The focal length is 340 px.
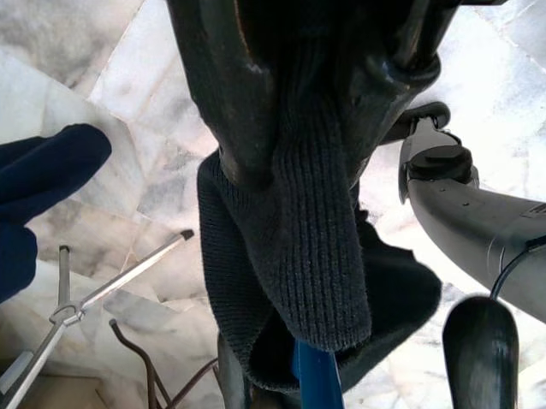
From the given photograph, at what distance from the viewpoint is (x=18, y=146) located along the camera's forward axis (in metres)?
0.724

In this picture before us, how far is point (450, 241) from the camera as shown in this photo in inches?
12.96

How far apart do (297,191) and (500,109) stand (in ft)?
2.685

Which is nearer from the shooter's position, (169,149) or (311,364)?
(311,364)

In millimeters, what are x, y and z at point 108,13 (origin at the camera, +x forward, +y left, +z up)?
(720, 348, 405)

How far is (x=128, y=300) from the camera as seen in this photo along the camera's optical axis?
1.131 metres

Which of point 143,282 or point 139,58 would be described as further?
point 143,282

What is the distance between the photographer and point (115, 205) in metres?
0.948

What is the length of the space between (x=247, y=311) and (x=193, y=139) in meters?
0.774

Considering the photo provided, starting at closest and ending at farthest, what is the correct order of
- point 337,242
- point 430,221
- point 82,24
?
point 337,242 → point 430,221 → point 82,24

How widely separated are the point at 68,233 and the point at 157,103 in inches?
20.26

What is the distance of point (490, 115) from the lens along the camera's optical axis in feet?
2.331

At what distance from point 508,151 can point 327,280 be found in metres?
0.862

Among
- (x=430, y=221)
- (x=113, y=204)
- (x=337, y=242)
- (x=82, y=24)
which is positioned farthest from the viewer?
(x=113, y=204)

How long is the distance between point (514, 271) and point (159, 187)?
0.820 meters

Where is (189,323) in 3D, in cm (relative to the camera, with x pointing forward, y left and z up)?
(115.6, 28.5, -40.6)

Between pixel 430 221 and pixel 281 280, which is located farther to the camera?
pixel 430 221

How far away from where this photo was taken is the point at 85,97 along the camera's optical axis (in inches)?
31.92

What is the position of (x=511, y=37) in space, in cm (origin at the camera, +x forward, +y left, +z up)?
(64.2, -45.0, 31.6)

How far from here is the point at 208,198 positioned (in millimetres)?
114

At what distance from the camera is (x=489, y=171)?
0.788 m

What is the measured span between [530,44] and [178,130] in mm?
749

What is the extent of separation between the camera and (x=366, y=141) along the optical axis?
67 millimetres
